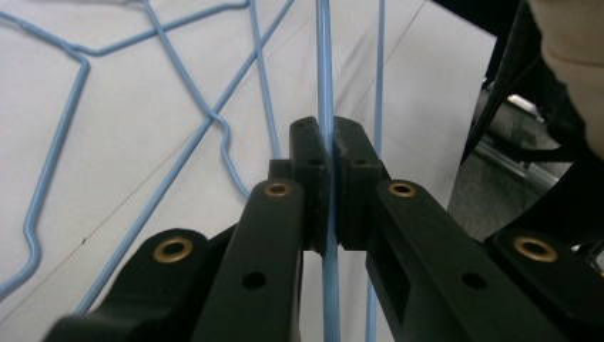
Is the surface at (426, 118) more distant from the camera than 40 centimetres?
No
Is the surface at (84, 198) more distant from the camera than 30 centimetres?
No
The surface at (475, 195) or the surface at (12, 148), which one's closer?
The surface at (12, 148)
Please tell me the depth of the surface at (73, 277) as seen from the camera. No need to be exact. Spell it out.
Seventeen centimetres
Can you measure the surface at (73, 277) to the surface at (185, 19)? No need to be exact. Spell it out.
Twenty-two centimetres
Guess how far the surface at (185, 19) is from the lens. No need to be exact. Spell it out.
Twenty-eight centimetres
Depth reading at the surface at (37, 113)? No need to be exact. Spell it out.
Twenty centimetres
